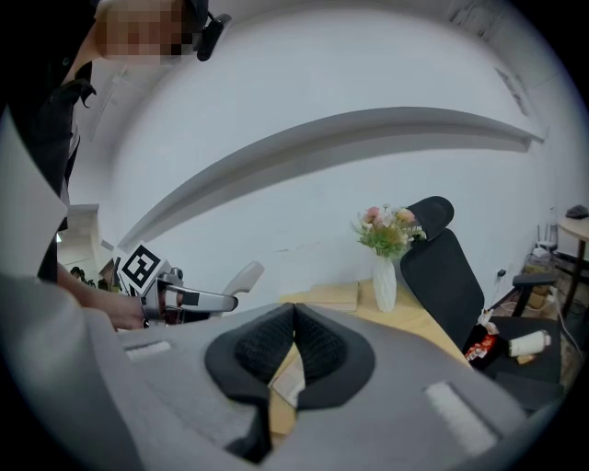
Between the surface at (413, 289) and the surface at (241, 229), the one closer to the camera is the surface at (413, 289).
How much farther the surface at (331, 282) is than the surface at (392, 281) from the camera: 324 mm.
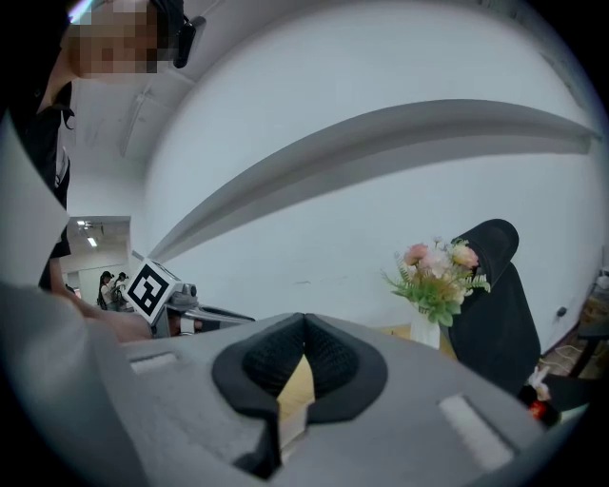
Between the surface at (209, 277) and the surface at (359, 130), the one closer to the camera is the surface at (359, 130).
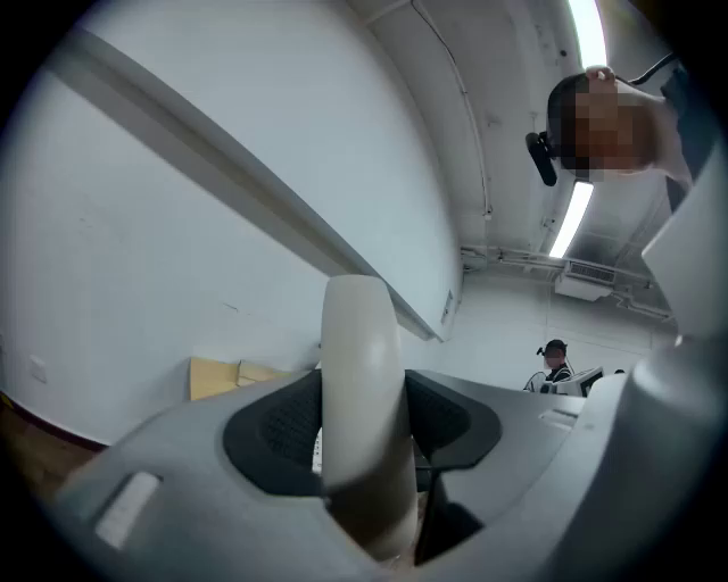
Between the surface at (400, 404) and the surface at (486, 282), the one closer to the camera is the surface at (400, 404).
